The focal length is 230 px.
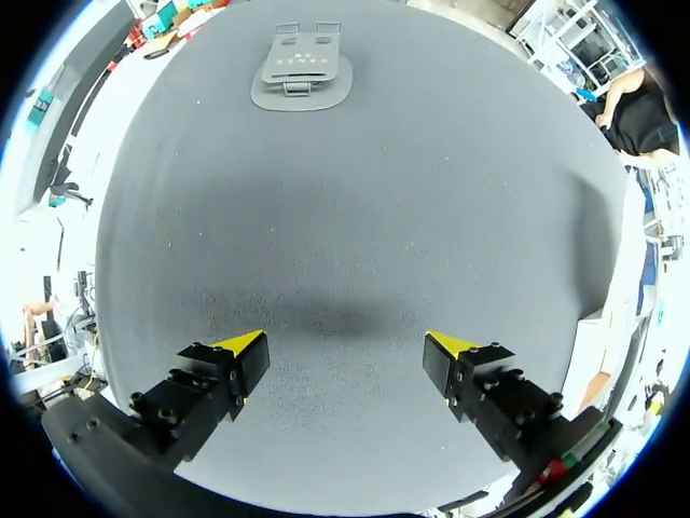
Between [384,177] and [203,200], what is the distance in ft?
0.412

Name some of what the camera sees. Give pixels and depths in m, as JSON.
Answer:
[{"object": "metal phone stand", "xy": [303, 71], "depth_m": 0.126}]

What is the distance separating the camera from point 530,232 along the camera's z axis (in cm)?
15.5

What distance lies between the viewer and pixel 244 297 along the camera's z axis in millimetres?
132

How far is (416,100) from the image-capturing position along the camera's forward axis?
0.151m

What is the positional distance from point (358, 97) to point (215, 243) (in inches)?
5.89

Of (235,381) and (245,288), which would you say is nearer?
(235,381)

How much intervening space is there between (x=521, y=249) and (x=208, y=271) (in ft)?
0.790

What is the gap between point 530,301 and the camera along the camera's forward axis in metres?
0.151

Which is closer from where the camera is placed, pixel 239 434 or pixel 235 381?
pixel 235 381

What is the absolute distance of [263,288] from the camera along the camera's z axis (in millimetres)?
133

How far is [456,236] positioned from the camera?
14.7 cm

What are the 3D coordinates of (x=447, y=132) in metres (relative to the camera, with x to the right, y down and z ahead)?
(0.081, -0.097, 0.152)

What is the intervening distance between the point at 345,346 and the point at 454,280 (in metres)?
0.086

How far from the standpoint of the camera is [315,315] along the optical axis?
135 millimetres

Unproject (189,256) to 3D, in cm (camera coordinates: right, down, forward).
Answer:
(-10.8, 0.2, 12.9)

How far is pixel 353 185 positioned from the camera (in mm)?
142
